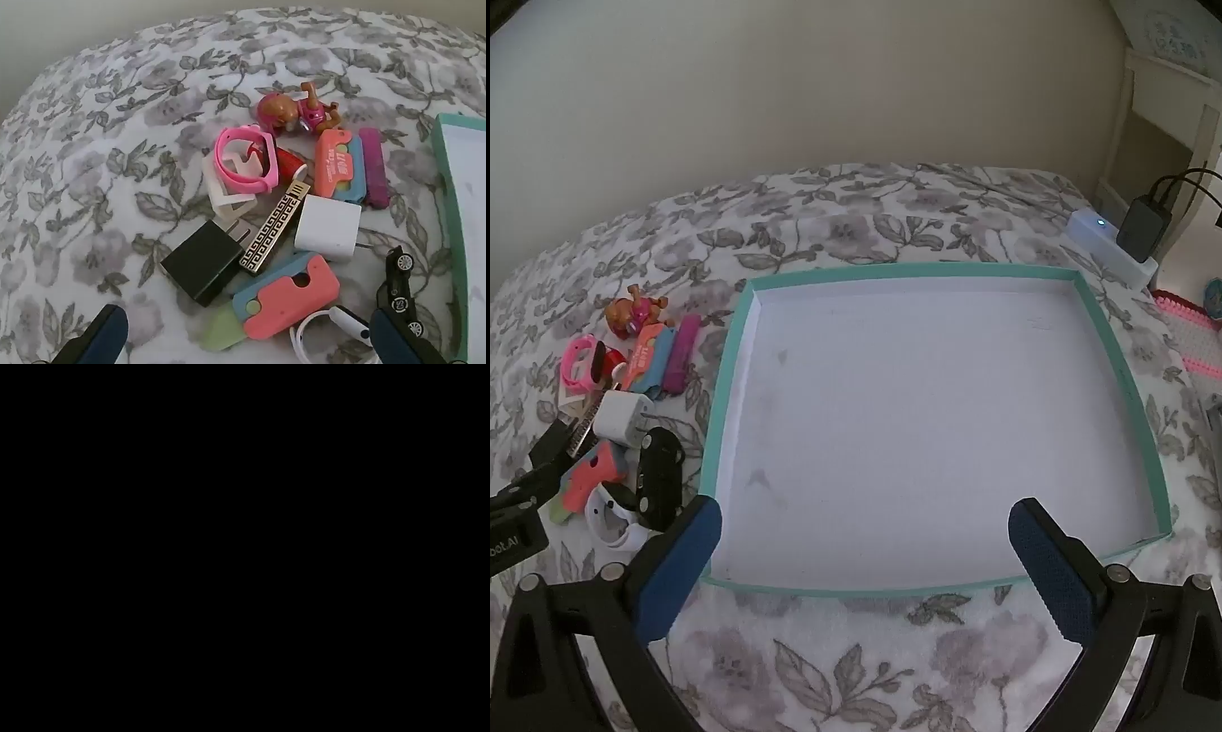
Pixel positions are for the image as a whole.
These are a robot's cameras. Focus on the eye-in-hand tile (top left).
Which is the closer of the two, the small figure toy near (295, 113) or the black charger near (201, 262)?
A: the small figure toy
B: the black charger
B
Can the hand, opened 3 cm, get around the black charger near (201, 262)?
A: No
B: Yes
A
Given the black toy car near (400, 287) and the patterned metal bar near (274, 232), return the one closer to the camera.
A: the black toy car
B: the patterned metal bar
A
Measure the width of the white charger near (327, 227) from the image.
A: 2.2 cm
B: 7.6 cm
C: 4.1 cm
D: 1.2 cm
C
